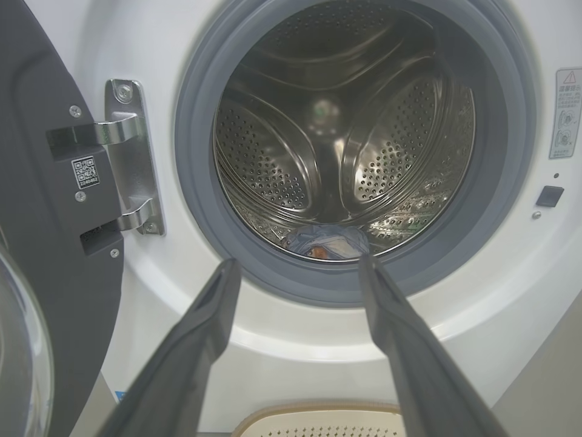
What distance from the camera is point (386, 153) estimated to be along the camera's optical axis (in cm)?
59.1

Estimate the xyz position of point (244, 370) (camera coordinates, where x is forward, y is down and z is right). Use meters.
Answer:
(0.385, 0.191, -0.059)

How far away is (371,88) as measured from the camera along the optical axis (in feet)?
1.734

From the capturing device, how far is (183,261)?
0.314m

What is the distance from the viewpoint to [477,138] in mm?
289

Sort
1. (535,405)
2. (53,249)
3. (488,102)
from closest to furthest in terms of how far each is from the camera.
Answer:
1. (53,249)
2. (488,102)
3. (535,405)

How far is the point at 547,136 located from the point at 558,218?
9.6 centimetres

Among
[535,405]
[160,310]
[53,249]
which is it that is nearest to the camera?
[53,249]

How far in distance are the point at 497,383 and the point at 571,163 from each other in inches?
13.06

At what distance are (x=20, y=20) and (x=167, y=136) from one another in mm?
110

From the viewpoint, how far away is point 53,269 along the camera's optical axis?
0.203m

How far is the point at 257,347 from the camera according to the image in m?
0.369

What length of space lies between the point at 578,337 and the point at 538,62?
809 millimetres

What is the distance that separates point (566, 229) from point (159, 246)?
16.26 inches

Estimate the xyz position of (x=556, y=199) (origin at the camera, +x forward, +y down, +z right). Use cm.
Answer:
(27.9, -1.9, 26.3)

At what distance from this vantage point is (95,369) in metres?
0.271

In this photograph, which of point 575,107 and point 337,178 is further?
point 337,178

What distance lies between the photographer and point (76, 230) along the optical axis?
0.212 metres

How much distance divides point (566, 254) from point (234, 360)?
39.0 centimetres

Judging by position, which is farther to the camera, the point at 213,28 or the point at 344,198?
the point at 344,198

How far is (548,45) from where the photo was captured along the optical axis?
8.30 inches

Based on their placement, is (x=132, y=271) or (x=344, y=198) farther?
(x=344, y=198)

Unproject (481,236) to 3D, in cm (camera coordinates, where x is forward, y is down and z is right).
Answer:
(30.3, 1.9, 19.8)
